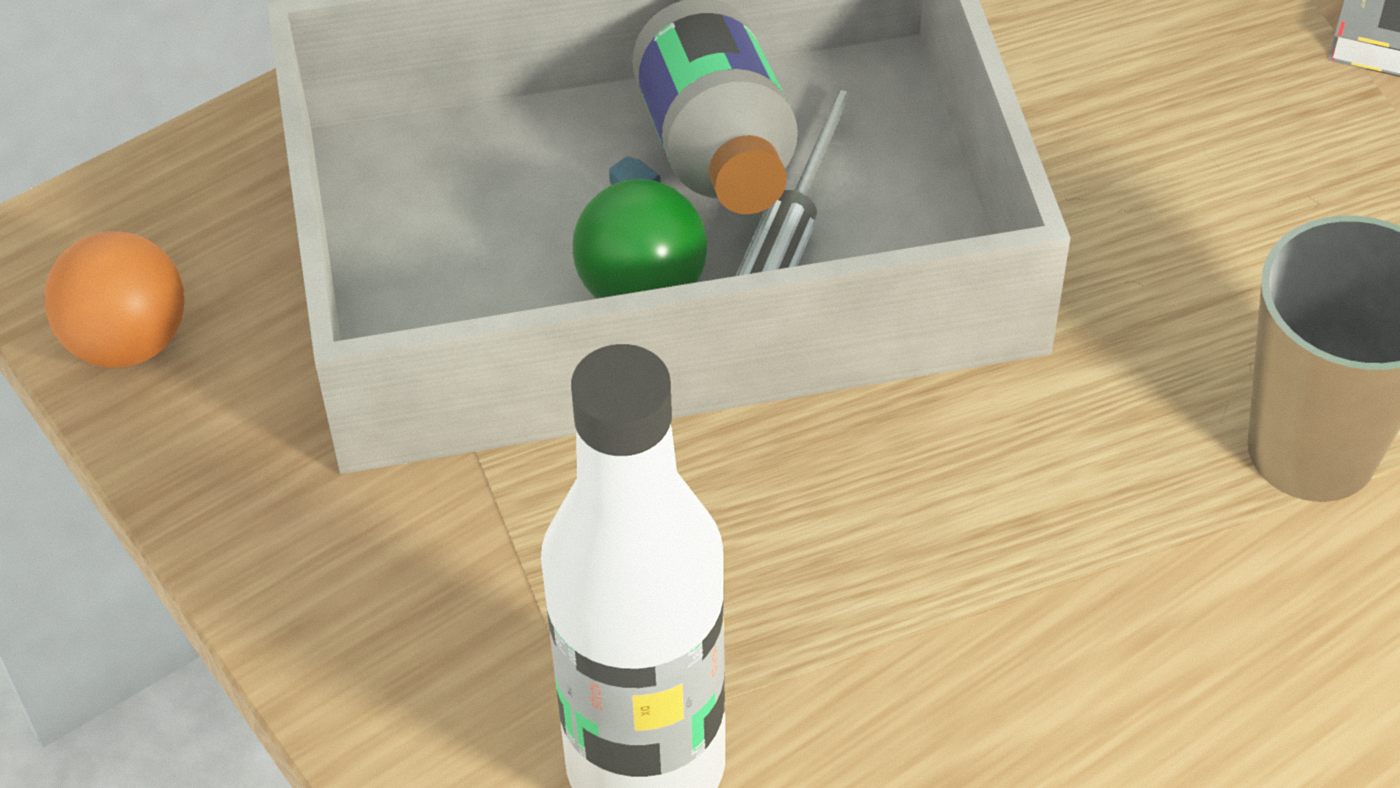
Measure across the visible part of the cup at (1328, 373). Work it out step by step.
True size ≈ 11.7 cm
Edge pixels: (1318, 501), (1341, 215)
Size in the image = √((1341 - 1318)² + (501 - 215)²) = 287 px
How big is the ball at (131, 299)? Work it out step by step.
True size ≈ 5.5 cm
Edge pixels: (45, 299), (184, 299)
Size in the image = 184 - 45 = 139 px
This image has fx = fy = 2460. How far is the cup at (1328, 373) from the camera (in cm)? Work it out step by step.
Depth = focal length × true size / size in the image = 2460 × 11.7 / 287 = 100.3 cm
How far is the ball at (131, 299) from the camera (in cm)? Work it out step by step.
Depth = focal length × true size / size in the image = 2460 × 5.5 / 139 = 97.3 cm
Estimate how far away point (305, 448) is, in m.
1.012
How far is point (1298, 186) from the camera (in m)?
1.090
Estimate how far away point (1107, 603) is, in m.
0.962
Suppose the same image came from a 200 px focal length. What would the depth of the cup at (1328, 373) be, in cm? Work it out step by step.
Depth = focal length × true size / size in the image = 200 × 11.7 / 287 = 8.2 cm
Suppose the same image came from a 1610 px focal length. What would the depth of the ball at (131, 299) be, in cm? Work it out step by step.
Depth = focal length × true size / size in the image = 1610 × 5.5 / 139 = 63.7 cm
